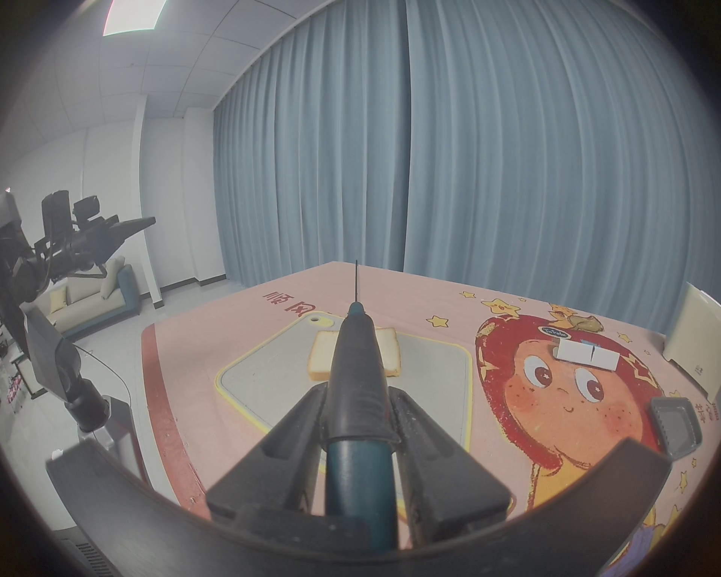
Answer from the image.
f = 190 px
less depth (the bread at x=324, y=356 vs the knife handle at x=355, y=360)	knife handle
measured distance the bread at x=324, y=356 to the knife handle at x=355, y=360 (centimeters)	14.5
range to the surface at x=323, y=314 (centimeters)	32.4
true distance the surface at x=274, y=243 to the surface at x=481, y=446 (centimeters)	194.2
